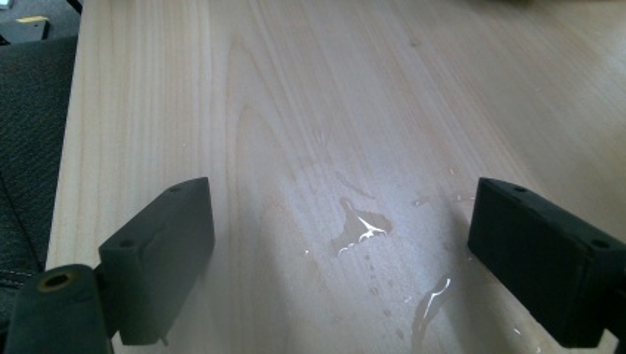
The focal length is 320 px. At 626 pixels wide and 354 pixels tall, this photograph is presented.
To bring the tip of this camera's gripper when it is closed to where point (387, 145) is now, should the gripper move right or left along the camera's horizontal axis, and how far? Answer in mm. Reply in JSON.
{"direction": "right", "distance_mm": 19}

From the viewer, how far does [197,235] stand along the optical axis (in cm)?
8.2

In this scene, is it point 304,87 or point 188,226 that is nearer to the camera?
point 188,226

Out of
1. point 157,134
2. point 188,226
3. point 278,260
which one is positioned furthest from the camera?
point 157,134

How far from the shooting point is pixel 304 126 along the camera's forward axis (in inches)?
4.94

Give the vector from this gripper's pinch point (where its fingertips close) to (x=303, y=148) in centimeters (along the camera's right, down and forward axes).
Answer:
(-1.2, -1.7, 0.8)

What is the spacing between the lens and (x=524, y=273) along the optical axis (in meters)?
0.065

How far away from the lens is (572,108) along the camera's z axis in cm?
12.8

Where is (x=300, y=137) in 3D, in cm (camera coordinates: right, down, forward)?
(-0.5, -1.5, 12.3)

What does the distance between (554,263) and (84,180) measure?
0.140 metres

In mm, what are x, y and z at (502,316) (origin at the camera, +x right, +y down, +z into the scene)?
(55, 40, 92)

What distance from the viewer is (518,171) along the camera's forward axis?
11.4 centimetres

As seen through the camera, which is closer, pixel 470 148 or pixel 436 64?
pixel 470 148

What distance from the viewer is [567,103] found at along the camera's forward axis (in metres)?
0.129

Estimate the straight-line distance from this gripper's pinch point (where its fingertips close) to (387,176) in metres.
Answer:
0.019

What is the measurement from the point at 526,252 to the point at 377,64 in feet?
0.333

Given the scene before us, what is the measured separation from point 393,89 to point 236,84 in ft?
0.217

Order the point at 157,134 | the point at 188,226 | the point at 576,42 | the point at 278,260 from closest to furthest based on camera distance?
the point at 188,226, the point at 278,260, the point at 157,134, the point at 576,42

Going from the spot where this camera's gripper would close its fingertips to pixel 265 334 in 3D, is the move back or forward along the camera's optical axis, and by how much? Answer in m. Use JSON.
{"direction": "back", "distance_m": 0.022}

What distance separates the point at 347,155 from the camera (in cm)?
11.9

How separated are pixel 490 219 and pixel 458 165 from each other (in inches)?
1.68

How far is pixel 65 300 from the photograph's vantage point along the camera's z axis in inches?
2.02

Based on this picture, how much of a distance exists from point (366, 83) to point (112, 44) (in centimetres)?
12.0

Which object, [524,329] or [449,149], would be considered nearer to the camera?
[524,329]

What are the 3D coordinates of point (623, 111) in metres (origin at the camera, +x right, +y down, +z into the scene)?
(0.124, -0.026, 0.127)

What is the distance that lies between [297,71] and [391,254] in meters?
0.086

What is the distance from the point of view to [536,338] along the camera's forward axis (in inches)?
3.50
